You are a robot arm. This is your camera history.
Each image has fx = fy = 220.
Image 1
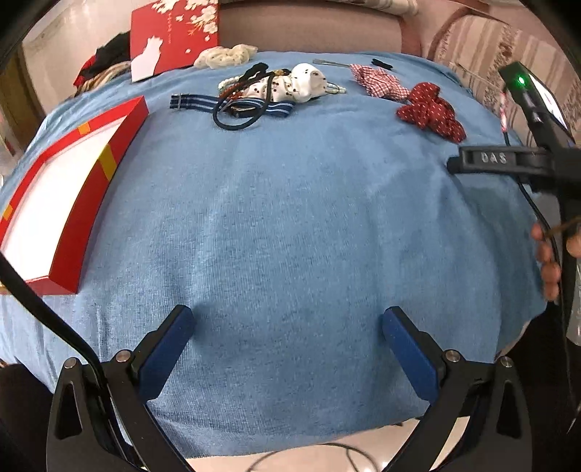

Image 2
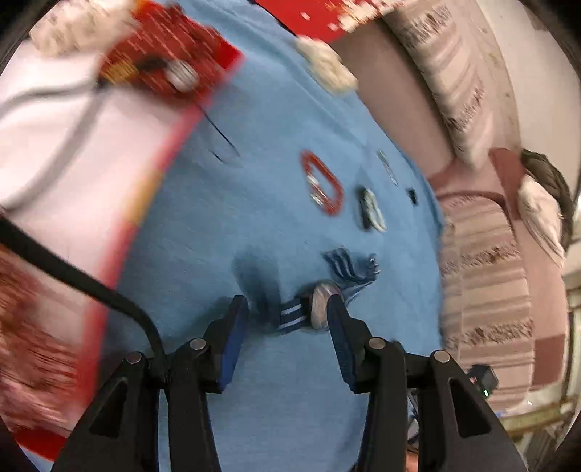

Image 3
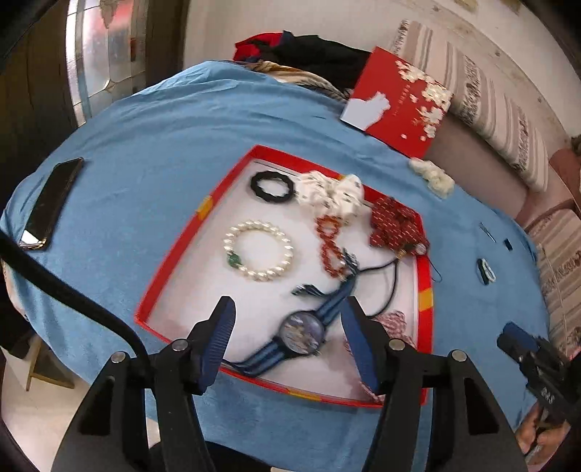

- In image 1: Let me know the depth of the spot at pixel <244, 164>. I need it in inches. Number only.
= 6.4
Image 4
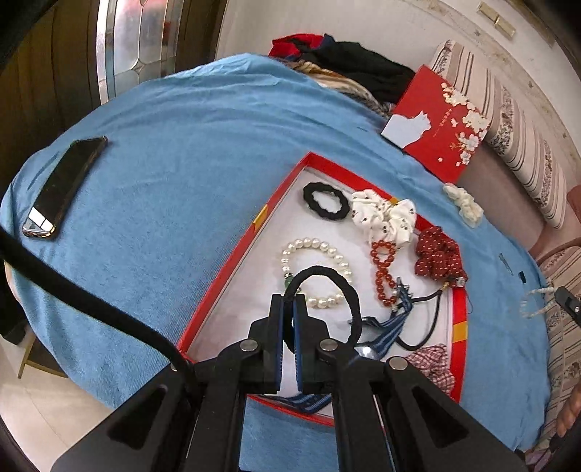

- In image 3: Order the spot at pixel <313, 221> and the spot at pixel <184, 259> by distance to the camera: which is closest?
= spot at pixel <184, 259>
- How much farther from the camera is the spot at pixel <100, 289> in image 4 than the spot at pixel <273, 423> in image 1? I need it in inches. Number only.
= 2.1
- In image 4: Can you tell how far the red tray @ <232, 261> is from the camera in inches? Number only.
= 6.3
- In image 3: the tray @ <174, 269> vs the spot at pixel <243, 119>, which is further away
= spot at pixel <243, 119>
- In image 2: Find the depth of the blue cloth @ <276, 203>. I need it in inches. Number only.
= 6.1
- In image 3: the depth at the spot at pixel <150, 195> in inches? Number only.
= 8.8
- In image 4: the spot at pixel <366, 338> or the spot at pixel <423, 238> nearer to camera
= spot at pixel <366, 338>
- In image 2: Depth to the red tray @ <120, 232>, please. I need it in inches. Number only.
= 3.1
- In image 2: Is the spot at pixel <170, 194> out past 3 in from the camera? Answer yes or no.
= yes
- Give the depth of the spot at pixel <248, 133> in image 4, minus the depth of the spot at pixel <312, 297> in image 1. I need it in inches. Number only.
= 7.1
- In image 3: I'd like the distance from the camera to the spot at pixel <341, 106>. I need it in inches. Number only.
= 20.1
